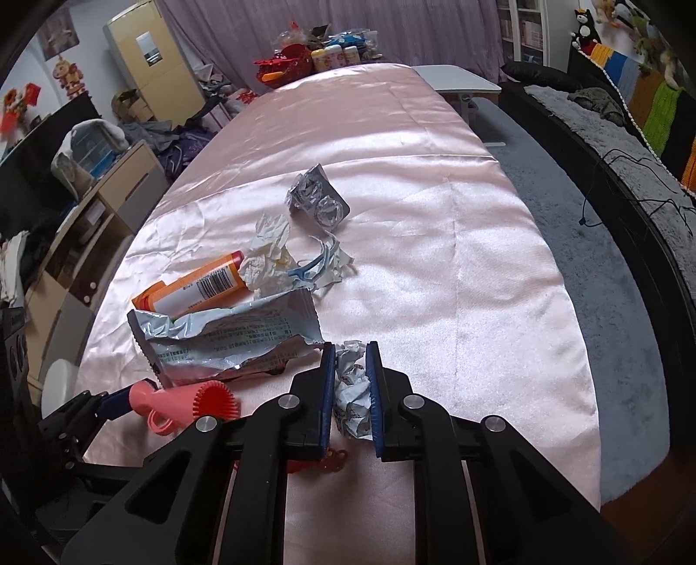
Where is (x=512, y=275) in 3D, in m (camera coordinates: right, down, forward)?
(0.107, -0.007, 0.150)

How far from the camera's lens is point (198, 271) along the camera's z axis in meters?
0.184

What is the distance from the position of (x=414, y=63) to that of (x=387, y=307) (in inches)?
86.81

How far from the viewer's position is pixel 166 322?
133 millimetres

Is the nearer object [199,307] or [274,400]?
[274,400]

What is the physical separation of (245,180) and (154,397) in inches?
10.89

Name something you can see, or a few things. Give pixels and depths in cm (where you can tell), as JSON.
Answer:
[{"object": "crumpled paper wad", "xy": [353, 387], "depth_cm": 10.2}, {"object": "foil wrapper", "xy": [318, 200], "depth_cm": 19.7}, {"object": "grey rug", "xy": [587, 217]}]

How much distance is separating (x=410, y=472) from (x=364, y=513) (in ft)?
0.106

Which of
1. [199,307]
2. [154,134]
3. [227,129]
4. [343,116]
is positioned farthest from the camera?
[154,134]

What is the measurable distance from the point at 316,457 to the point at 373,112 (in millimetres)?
434

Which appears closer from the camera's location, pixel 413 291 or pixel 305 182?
pixel 413 291

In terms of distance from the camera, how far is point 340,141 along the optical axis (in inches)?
11.99

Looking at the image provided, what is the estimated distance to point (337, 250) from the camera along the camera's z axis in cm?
18.0

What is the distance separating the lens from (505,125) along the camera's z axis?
97.4cm

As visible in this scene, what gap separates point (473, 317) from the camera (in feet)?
0.471

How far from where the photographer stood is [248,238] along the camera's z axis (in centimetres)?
24.1

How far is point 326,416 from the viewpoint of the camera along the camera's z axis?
76 millimetres

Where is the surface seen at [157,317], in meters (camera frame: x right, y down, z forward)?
(-0.115, 0.019, 0.132)
